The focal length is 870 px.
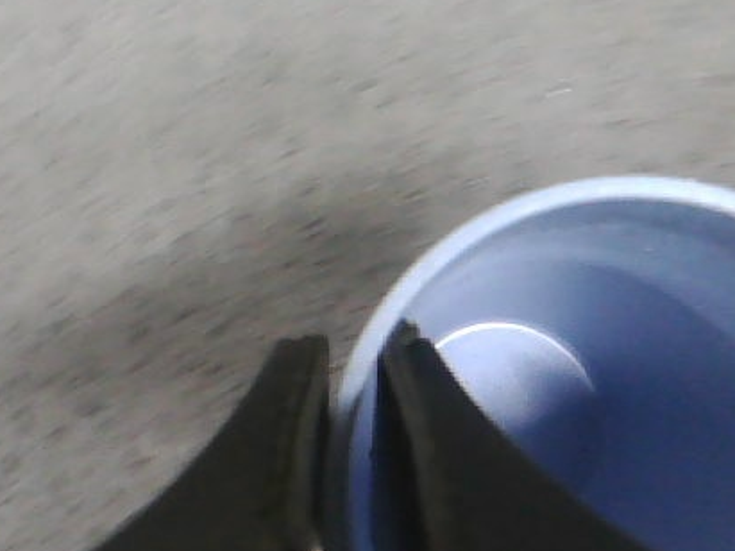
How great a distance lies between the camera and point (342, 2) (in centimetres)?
27.9

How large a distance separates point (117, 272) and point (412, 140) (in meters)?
0.10

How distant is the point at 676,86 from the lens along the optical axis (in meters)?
0.29

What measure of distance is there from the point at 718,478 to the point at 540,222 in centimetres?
6.2

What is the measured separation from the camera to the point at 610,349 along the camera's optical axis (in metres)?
0.18

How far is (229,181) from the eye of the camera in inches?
10.37

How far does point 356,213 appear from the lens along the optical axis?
26.8 centimetres

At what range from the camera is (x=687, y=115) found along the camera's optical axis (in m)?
0.29

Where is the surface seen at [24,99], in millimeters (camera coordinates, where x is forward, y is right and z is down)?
(258, -103, -53)

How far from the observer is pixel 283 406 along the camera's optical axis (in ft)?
0.33

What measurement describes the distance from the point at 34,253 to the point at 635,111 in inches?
7.62

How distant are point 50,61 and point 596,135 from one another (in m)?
0.17

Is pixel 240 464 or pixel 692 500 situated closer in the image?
pixel 240 464

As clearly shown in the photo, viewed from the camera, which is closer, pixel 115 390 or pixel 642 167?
pixel 115 390

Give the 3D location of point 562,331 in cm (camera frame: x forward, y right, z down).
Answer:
(18.9, 4.1, 1.2)

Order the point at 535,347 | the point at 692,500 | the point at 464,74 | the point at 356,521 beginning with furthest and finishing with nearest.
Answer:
the point at 464,74 → the point at 535,347 → the point at 692,500 → the point at 356,521

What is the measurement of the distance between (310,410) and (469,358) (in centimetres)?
9.5

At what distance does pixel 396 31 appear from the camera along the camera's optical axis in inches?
11.04

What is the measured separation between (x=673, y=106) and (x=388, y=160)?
0.10 metres

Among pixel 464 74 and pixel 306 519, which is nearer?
pixel 306 519

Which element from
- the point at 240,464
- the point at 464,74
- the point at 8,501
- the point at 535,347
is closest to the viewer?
the point at 240,464

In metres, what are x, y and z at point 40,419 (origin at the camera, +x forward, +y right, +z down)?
(0.244, -0.089, 0.039)

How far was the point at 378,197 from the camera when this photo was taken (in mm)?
270
